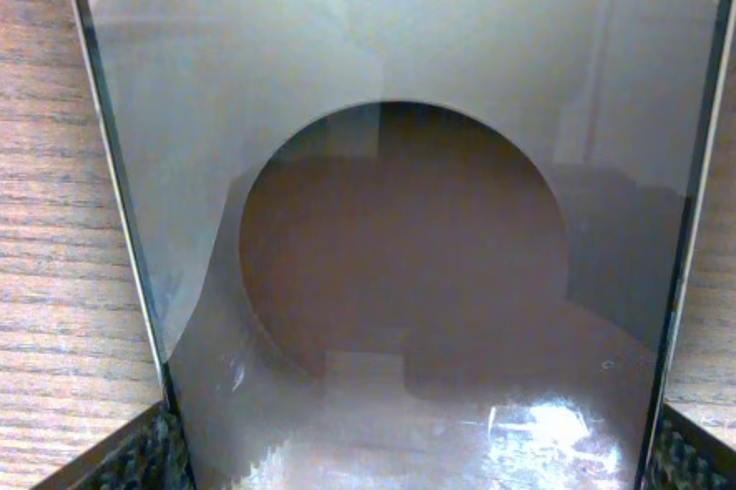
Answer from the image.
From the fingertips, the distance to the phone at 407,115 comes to 5.6 centimeters.
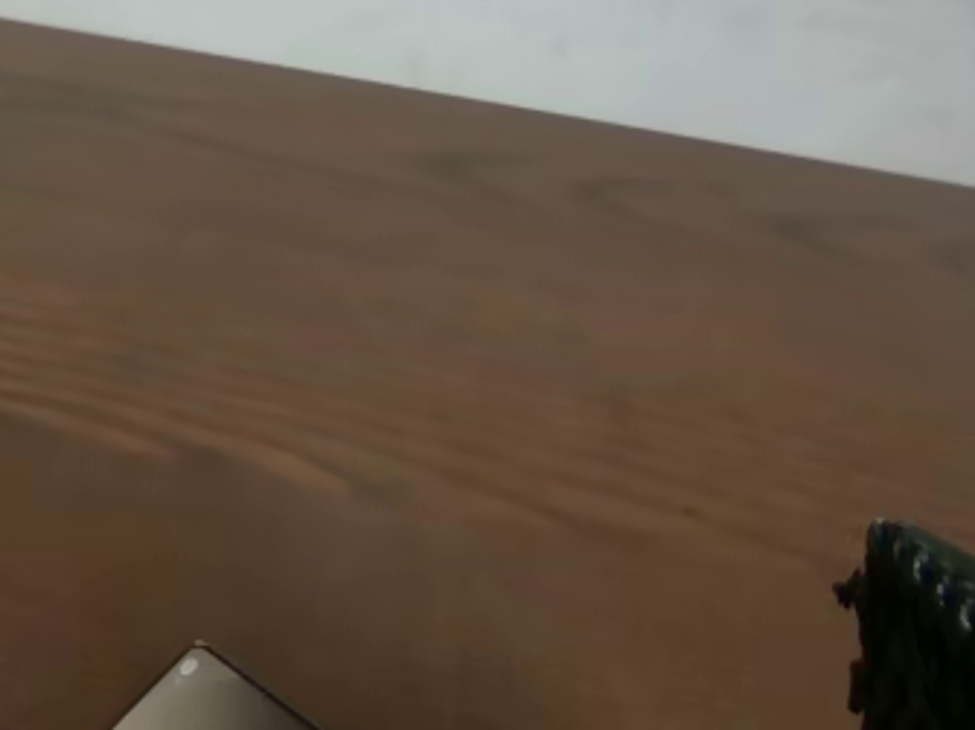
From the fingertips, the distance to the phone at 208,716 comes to 18.5 centimeters.
